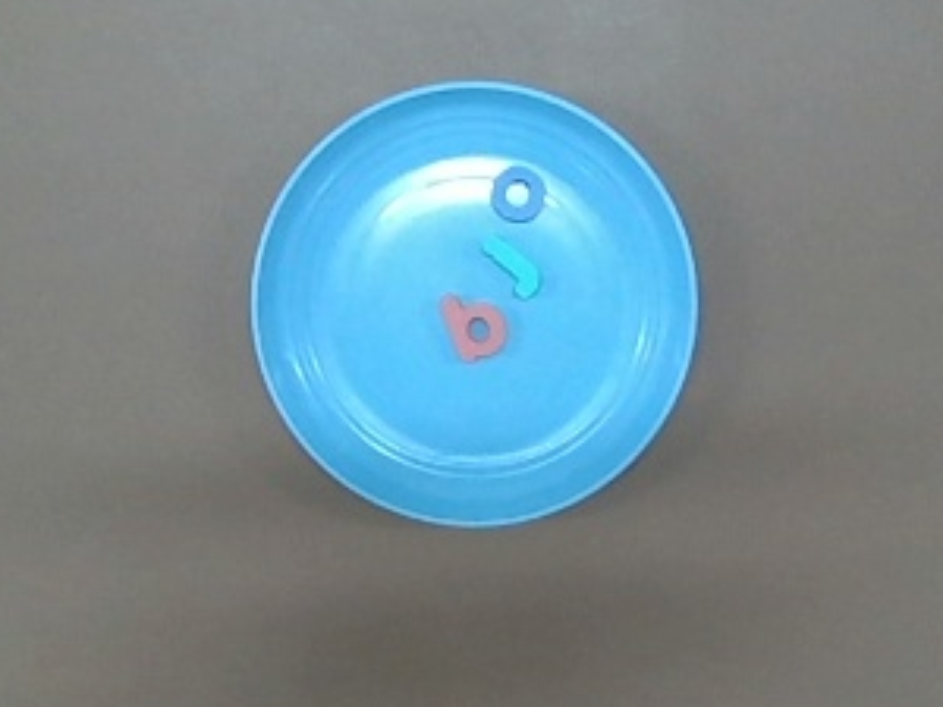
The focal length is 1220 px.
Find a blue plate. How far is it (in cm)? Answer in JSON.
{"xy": [473, 274], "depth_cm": 55.6}
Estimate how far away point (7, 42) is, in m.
0.55
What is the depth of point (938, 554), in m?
0.58
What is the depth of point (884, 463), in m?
0.57
